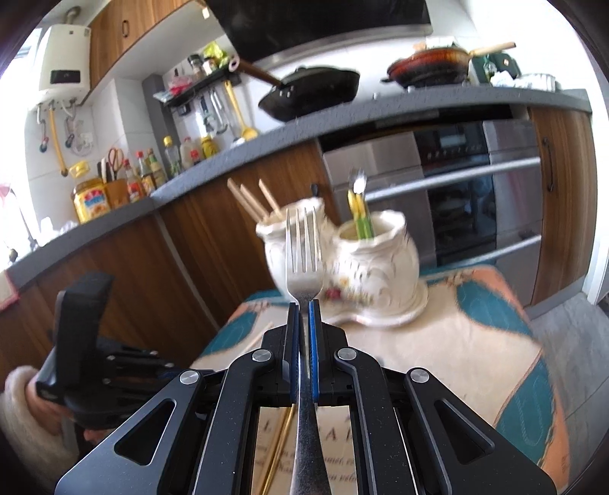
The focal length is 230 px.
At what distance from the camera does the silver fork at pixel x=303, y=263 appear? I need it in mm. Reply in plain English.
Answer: Relative to the camera, the silver fork at pixel x=303, y=263 sits at a depth of 159 millimetres.
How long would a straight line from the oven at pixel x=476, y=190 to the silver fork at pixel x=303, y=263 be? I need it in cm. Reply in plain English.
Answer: The Euclidean distance from the oven at pixel x=476, y=190 to the silver fork at pixel x=303, y=263 measures 51.0 centimetres.
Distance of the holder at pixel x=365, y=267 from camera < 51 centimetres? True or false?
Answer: True.
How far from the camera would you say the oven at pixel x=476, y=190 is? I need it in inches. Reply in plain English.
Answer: The oven at pixel x=476, y=190 has a depth from the camera of 17.0 inches.
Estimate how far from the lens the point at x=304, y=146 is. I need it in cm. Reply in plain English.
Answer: Looking through the camera, the point at x=304, y=146 is about 45.9 centimetres away.
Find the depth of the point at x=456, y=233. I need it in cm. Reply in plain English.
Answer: The point at x=456, y=233 sits 48.7 centimetres from the camera.
